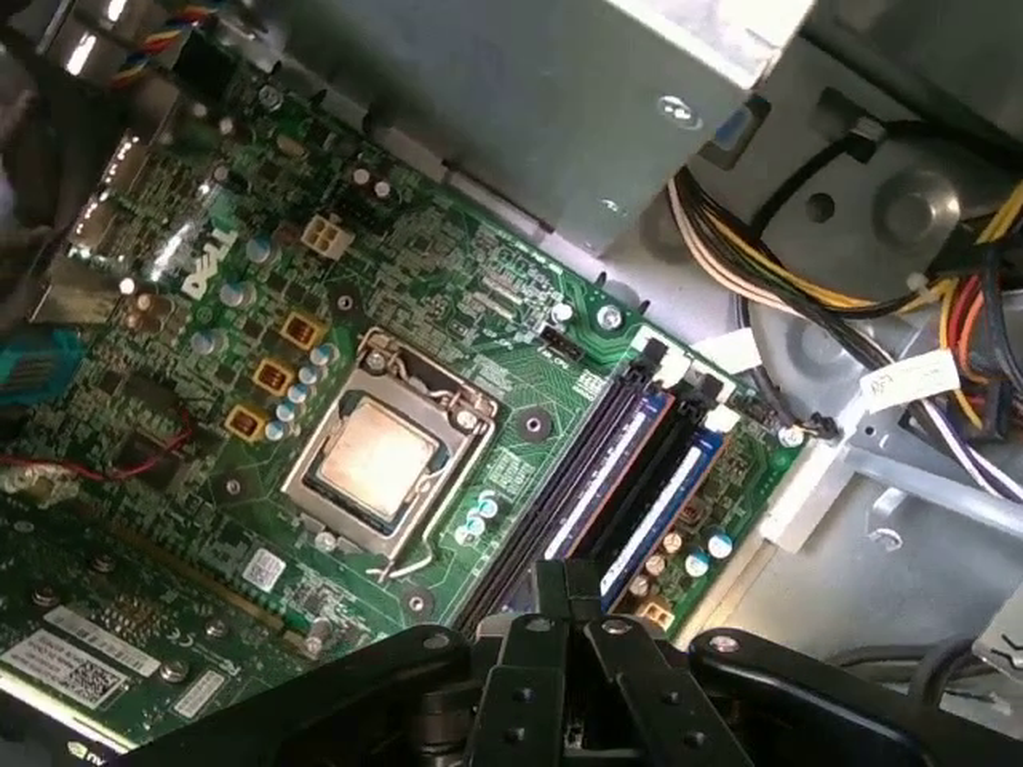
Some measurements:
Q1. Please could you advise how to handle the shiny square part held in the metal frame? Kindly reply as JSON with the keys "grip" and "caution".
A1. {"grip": "release the metal lever first, then lift gently by the edges", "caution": "avoid static and do not touch the contacts underneath"}

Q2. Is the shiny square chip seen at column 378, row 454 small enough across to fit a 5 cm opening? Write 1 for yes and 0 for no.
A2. 1

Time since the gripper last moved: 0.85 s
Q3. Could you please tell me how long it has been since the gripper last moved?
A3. It has been 0.85 s since the gripper last moved.

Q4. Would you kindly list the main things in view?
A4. Motherboard, processor, memory sticks, cables, metal case, black gripper

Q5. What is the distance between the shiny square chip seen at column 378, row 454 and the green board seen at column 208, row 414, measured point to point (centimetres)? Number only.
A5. 6.1

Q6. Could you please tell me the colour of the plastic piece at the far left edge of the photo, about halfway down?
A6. The plastic piece at the left edge is teal.

